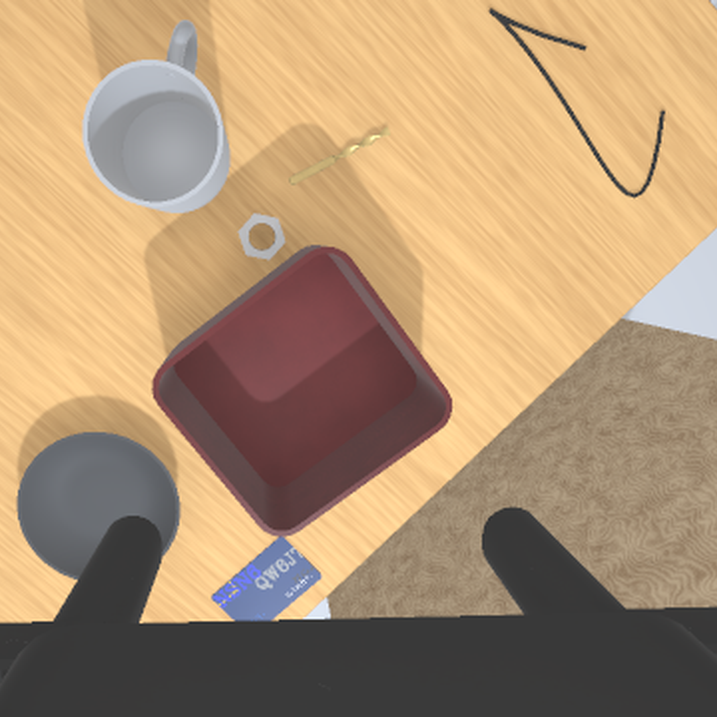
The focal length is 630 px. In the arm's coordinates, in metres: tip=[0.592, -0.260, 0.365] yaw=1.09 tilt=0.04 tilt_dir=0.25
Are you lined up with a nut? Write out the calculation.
Nut: at (277, 236)
Where the gripper would land: (275, 326)
Gap right in the image: about 0.004 m
Gap up in the image: about 0.071 m
Image right, in the arm's axes = (cos(yaw), sin(yaw)) = (cos(1.09), sin(1.09)) = (0.462, 0.887)
Image up, in the arm's axes = (-sin(yaw), cos(yaw)) = (-0.887, 0.462)
Move = gap right * image right + gap up * image up = 0.004 * (0.462, 0.887) + 0.071 * (-0.887, 0.462) = (-0.061, 0.036) m
New position = tip + move = (0.592, -0.260) + (-0.061, 0.036) = (0.531, -0.224) m
Distance to move = sqrt((-0.061)^2 + 0.036^2) = 0.071 m
Lined up (within 0.02 m)? 0.071 >= 0.02, so no
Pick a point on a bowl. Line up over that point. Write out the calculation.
Bowl: at (92, 496)
Where the gripper would land: (275, 326)
Gap right in the image: about -0.158 m
Gap up in the image: about -0.141 m
Image right, in the arm's axes = (cos(yaw), sin(yaw)) = (cos(1.09), sin(1.09)) = (0.462, 0.887)
Image up, in the arm's axes = (-sin(yaw), cos(yaw)) = (-0.887, 0.462)
Move = gap right * image right + gap up * image up = -0.158 * (0.462, 0.887) + (-0.141) * (-0.887, 0.462) = (0.052, -0.205) m
New position = tip + move = (0.592, -0.260) + (0.052, -0.205) = (0.644, -0.465) m
Distance to move = sqrt(0.052^2 + (-0.205)^2) = 0.211 m
Lined up to begin with (within 0.02 m)? 0.211 >= 0.02, so no
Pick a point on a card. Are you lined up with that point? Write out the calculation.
Card: at (267, 584)
Where the gripper would land: (275, 326)
Gap right in the image: about -0.012 m
Gap up in the image: about -0.230 m
Image right, in the arm's axes = (cos(yaw), sin(yaw)) = (cos(1.09), sin(1.09)) = (0.462, 0.887)
Image up, in the arm's axes = (-sin(yaw), cos(yaw)) = (-0.887, 0.462)
Move = gap right * image right + gap up * image up = -0.012 * (0.462, 0.887) + (-0.230) * (-0.887, 0.462) = (0.198, -0.117) m
New position = tip + move = (0.592, -0.260) + (0.198, -0.117) = (0.790, -0.377) m
Distance to move = sqrt(0.198^2 + (-0.117)^2) = 0.230 m
Lined up (within 0.02 m)? 0.230 >= 0.02, so no
